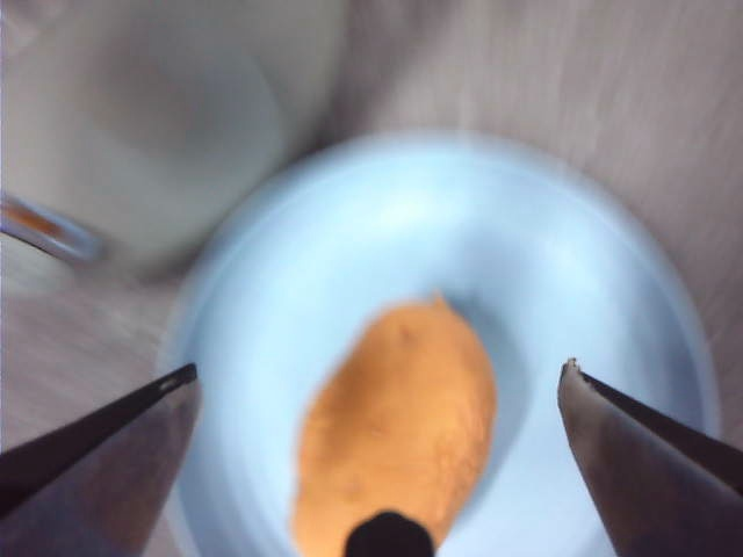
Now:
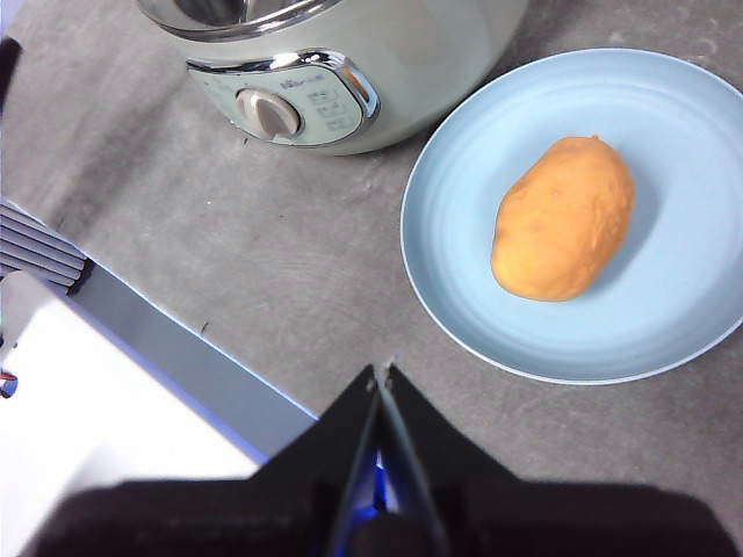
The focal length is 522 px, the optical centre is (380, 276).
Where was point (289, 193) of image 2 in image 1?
[14, 332]
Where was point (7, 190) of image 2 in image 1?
out of view
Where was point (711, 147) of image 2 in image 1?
[596, 296]
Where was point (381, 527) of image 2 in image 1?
on the gripper
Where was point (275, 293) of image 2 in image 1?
out of view
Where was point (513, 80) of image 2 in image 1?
[325, 183]
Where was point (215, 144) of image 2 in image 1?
out of view
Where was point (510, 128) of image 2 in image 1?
[327, 249]
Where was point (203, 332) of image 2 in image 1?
out of view
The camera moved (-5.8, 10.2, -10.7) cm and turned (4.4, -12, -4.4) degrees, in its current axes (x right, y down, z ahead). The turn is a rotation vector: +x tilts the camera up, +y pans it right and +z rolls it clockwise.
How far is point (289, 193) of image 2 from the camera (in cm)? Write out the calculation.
In image 1: (14, 332)
Lens distortion: small
Without the rotation = (14, 332) rotated by (-4.4, 12, 4.4) degrees = (152, 343)
Parallax in y = 343 - 193 = 150 px
Pixels from centre = 343 - 276 = 67 px
Depth = (focal length * move down - pixels from centre * move ahead) / parallax = (522 * 10.2 - 67 * (-10.7)) / 150 = (5324.4 - (-716.9)) / 150 = 6041.3 / 150 = 40.3 cm
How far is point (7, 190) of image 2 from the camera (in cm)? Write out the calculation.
In image 1: out of view, so can't triangulate
Depth ≈ 55.0 cm
